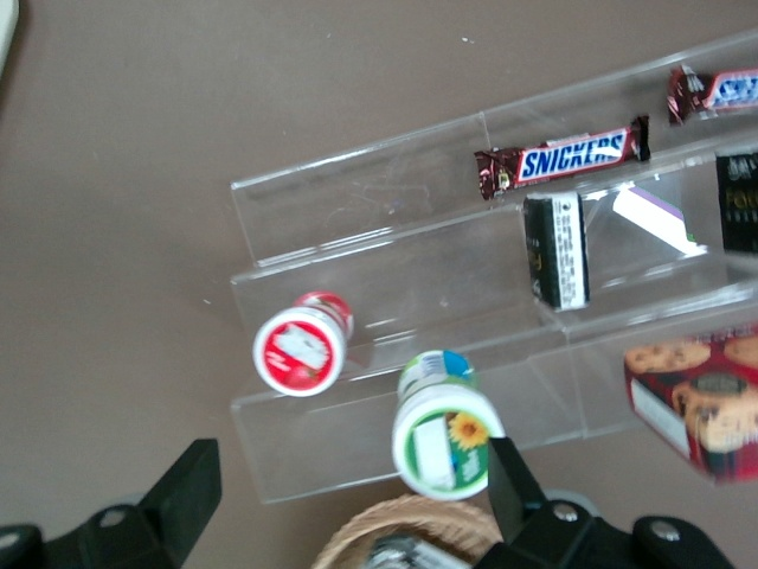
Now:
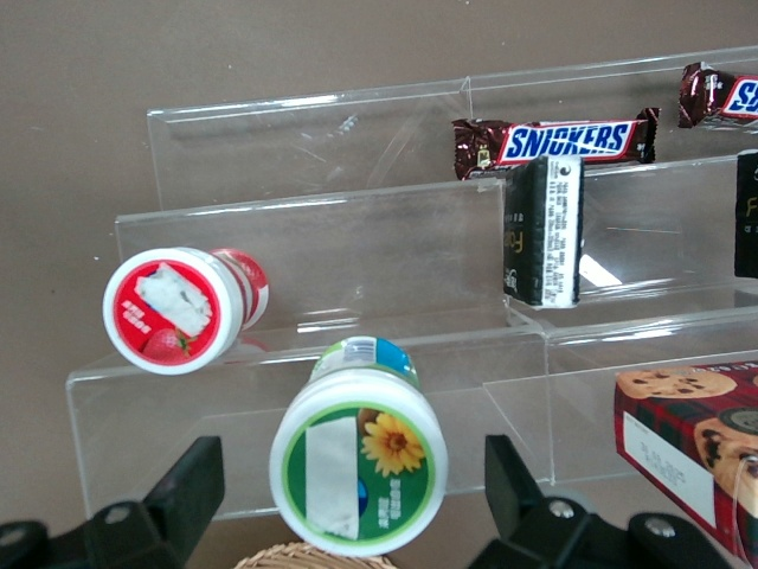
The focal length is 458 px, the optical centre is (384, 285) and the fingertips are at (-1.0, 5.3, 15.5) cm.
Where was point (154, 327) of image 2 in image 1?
[292, 367]
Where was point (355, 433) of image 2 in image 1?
[443, 428]
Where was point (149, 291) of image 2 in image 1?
[285, 343]
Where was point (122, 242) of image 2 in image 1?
[238, 296]
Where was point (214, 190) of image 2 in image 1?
[291, 237]
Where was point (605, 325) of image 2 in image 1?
[612, 317]
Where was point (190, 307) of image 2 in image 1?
[313, 350]
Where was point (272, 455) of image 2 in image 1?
[396, 444]
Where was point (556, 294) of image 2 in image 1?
[571, 299]
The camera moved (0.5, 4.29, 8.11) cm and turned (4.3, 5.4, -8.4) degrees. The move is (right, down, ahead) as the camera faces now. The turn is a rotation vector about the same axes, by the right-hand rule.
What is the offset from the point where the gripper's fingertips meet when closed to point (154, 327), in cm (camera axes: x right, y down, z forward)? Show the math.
Match in image 1: (292, 367)
Lens distortion: small
With the camera's turn undone = (292, 367) rotated by (-4.3, -5.4, 8.4) degrees = (230, 387)
Disparity in x = 230 - 154 = 76 px
Pixels from centre = 230 - 384 = -154 px
Depth = (focal length * move right - pixels from centre * move ahead) / disparity = (458 * 0.5 - (-154) * 8.11) / 76 = (229 - (-1248.94)) / 76 = 1477.94 / 76 = 19.4 cm
Right of the camera = (x - centre x) * depth / focal length = (154 - 384) * 19.4 / 458 = -9.7 cm
Down from the camera = (y - centre y) * depth / focal length = (327 - 285) * 19.4 / 458 = 1.8 cm
From the fingertips = (right, down, depth) - fingertips = (-9.7, 1.8, 19.4) - (-1.0, 5.3, 15.5) = (-8.7, -3.5, 3.9) cm
Between the fingers? no
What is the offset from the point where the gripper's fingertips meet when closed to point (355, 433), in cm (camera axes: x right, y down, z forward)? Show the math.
Match in image 1: (443, 428)
Lens distortion: small
With the camera's turn undone = (443, 428) rotated by (-4.3, -5.4, 8.4) degrees = (376, 470)
Disparity in y = 470 - 433 = 37 px
Pixels from centre = 470 - 285 = 185 px
Depth = (focal length * move down - pixels from centre * move ahead) / disparity = (458 * 4.29 - 185 * 8.11) / 37 = (1964.82 - 1500.35) / 37 = 464.47 / 37 = 12.6 cm
Right of the camera = (x - centre x) * depth / focal length = (355 - 384) * 12.6 / 458 = -0.8 cm
Down from the camera = (y - centre y) * depth / focal length = (433 - 285) * 12.6 / 458 = 4.1 cm
From the fingertips = (right, down, depth) - fingertips = (-0.8, 4.1, 12.6) - (-1.0, 5.3, 15.5) = (0.2, -1.2, -2.9) cm
Between the fingers? maybe
